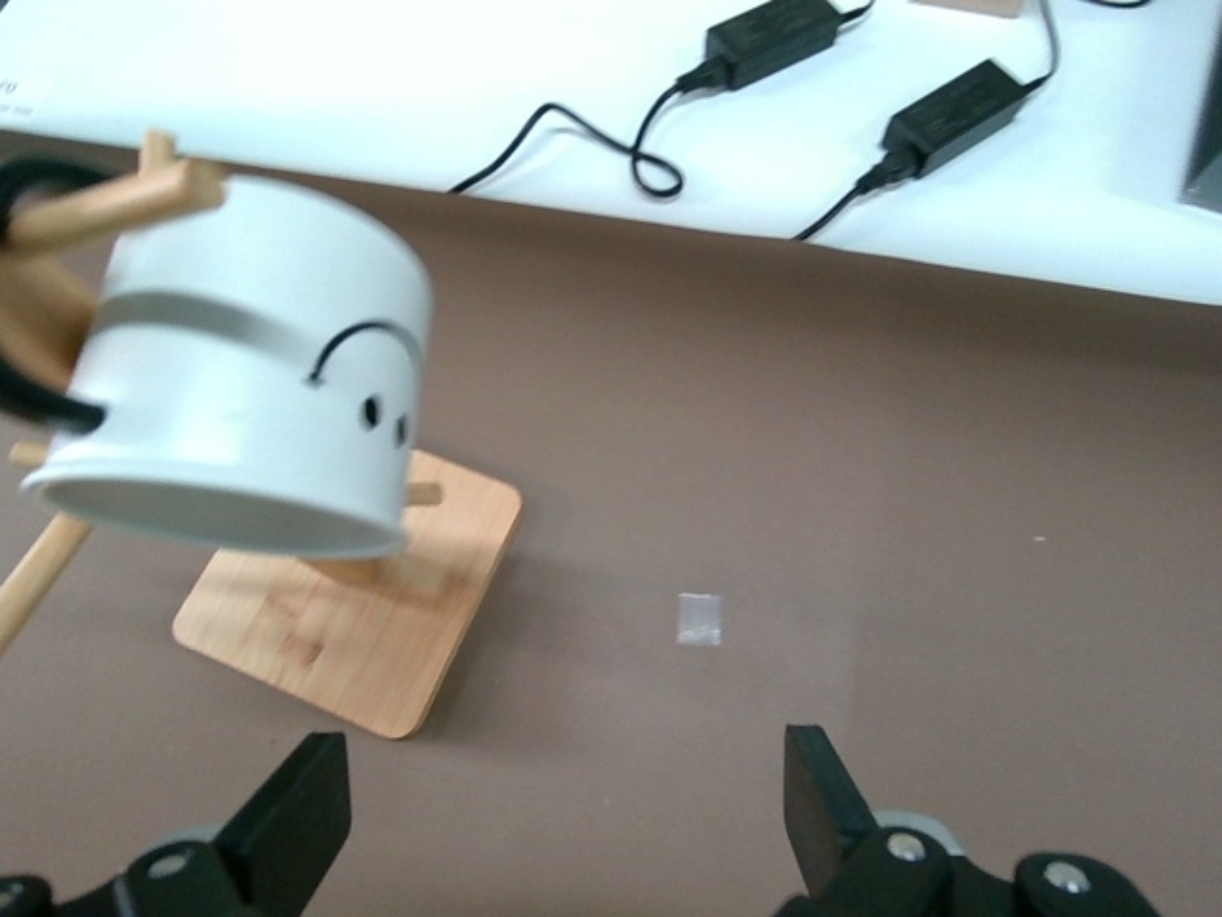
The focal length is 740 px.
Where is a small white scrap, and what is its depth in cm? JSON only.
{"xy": [697, 610], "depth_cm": 44.1}
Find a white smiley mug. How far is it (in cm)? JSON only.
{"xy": [243, 390], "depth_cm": 17.3}
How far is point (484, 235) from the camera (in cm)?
54.9
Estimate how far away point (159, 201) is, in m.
0.14
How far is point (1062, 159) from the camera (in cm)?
58.0
